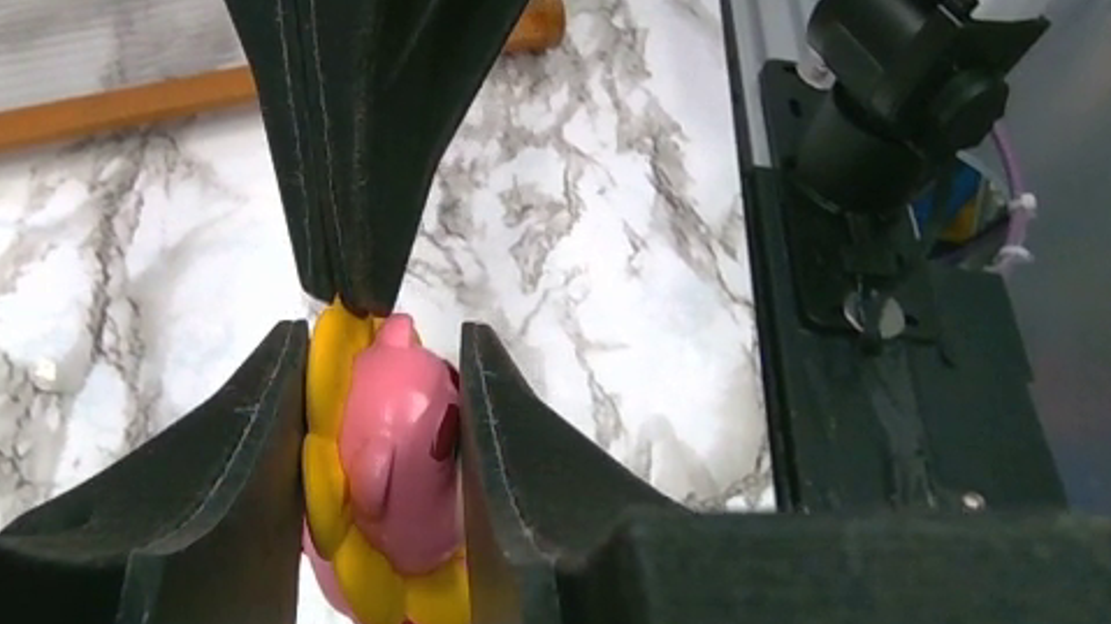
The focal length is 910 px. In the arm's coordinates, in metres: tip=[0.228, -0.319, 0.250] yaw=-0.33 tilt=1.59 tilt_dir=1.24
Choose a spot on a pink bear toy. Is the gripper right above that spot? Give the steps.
Pink bear toy: at (404, 414)
Where the gripper would land: (394, 343)
Error right in the image ≈ 0.002 m
Error up in the image ≈ -0.018 m
Image right, in the arm's axes = (cos(yaw), sin(yaw)) = (cos(-0.33), sin(-0.33)) = (0.946, -0.324)
Image up, in the arm's axes = (-sin(yaw), cos(yaw)) = (0.324, 0.946)
Move = error right × image right + error up × image up = 0.002 × (0.946, -0.324) + (-0.018) × (0.324, 0.946) = (-0.004, -0.018) m
New position = tip + move = (0.228, -0.319) + (-0.004, -0.018) = (0.224, -0.337) m
Length of the move = √((-0.004)² + (-0.018)²) = 0.018 m
Lined up (within 0.02 m)? 0.018 < 0.02, so yes
